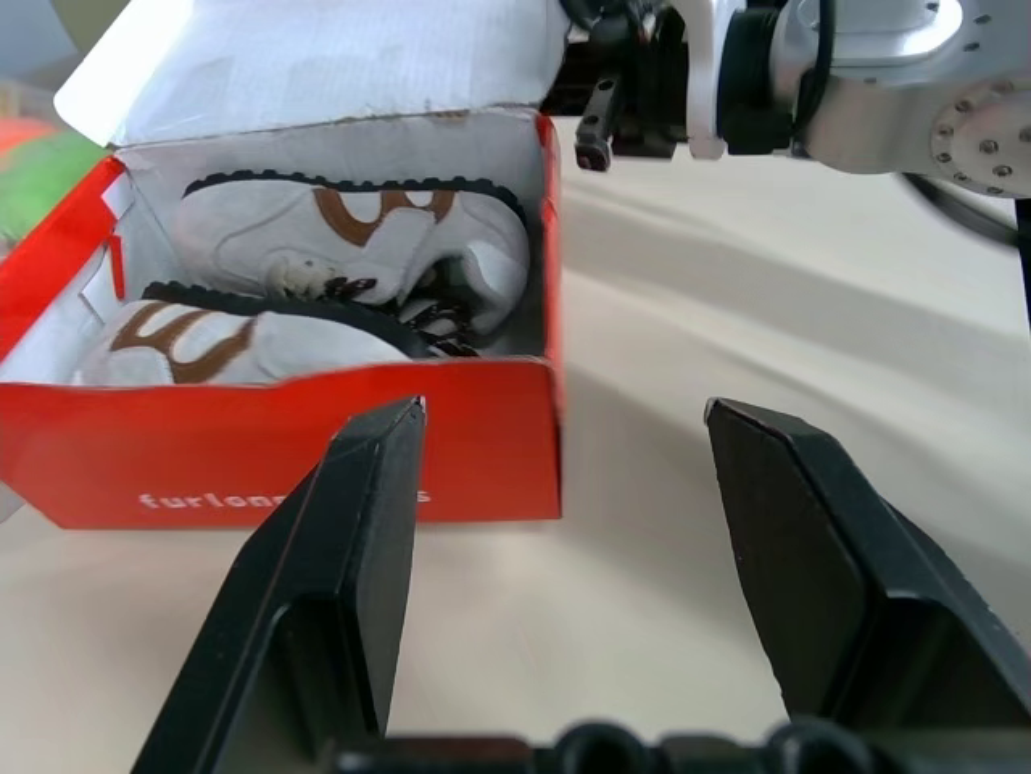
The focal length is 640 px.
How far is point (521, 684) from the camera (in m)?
0.203
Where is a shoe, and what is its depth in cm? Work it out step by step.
Pixel: (260, 234)
Endpoints: (179, 207), (527, 266)
Apparent span = sqrt((527 - 179)^2 + (266 - 207)^2) = 353 px
Actual span ≈ 15.5 cm
Distance from the camera = focal length * actual span / apparent span = 640 * 15.5 / 353 = 28.1 cm
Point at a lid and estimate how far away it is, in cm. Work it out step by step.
Pixel: (181, 68)
Endpoints: (74, 73), (556, 73)
Apparent span = 556 - 74 = 482 px
Actual span ≈ 20.9 cm
Distance from the camera = focal length * actual span / apparent span = 640 * 20.9 / 482 = 27.8 cm
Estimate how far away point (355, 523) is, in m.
0.065
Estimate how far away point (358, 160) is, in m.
0.281
